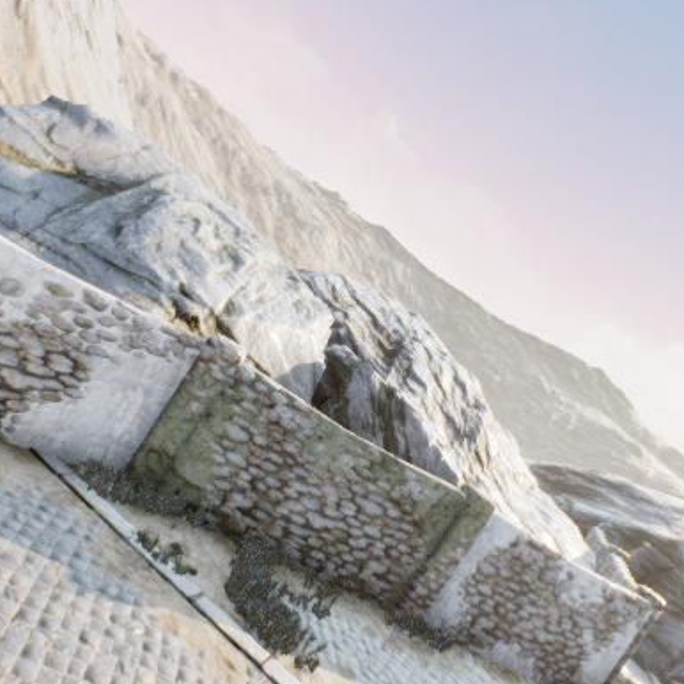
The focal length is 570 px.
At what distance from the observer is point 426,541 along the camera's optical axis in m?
12.0

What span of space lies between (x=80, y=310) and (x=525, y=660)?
12303 millimetres

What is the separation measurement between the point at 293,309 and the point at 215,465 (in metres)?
5.12

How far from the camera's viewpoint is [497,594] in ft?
41.2

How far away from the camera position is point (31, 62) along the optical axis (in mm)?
31198

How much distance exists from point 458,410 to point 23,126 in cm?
1568

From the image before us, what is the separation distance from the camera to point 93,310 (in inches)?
386

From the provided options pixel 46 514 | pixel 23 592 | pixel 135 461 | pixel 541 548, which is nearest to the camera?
pixel 23 592

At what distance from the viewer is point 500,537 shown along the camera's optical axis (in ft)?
40.5

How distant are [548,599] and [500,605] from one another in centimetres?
124

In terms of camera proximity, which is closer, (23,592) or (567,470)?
(23,592)

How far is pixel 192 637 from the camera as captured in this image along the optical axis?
7931 millimetres

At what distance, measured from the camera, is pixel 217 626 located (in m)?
8.39

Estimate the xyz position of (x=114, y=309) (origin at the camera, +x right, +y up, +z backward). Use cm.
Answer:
(-378, 53, -991)

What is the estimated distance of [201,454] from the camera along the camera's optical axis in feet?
35.7

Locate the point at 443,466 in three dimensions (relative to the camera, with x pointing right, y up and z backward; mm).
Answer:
(2661, -3220, -14260)

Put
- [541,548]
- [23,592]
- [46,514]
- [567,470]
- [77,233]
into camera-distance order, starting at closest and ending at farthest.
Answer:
[23,592] → [46,514] → [77,233] → [541,548] → [567,470]

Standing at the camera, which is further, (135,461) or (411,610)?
(411,610)

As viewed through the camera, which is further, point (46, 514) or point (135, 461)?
point (135, 461)

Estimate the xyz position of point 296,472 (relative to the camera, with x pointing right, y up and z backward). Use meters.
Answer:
(-0.84, -2.60, -11.27)

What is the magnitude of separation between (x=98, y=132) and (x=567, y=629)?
17.1 metres

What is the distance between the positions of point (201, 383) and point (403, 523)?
5.11 m

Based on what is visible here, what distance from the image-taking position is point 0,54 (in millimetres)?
29105
